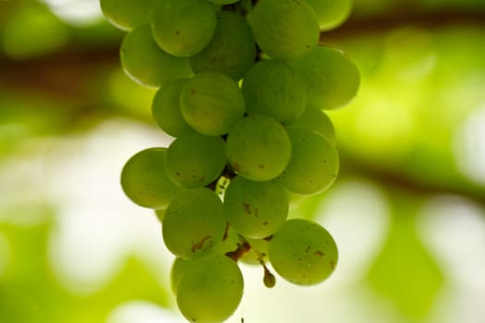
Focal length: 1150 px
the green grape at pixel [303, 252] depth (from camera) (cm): 29.2
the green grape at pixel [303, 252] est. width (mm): 18
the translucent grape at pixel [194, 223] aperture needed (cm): 1.6
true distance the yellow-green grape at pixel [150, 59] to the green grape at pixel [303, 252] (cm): 6.8
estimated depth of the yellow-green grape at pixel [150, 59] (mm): 313
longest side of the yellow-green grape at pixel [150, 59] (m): 0.020
